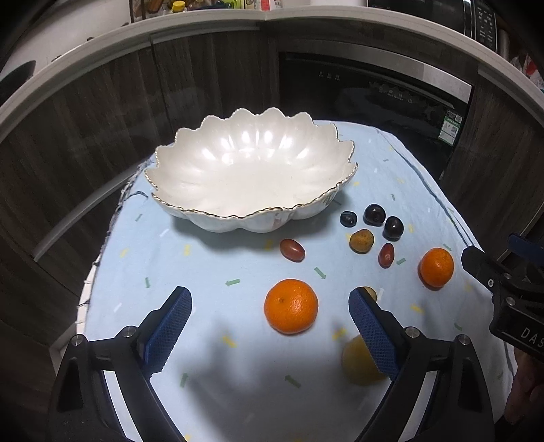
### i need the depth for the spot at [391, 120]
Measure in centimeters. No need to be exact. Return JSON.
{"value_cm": 43}

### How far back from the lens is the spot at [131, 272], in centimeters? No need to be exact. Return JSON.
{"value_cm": 21}

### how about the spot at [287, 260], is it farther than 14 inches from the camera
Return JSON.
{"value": false}

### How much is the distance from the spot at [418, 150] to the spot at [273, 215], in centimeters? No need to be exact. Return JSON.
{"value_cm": 50}

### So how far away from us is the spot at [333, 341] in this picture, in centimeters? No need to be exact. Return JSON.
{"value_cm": 16}

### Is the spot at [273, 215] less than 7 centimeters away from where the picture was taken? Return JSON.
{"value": false}

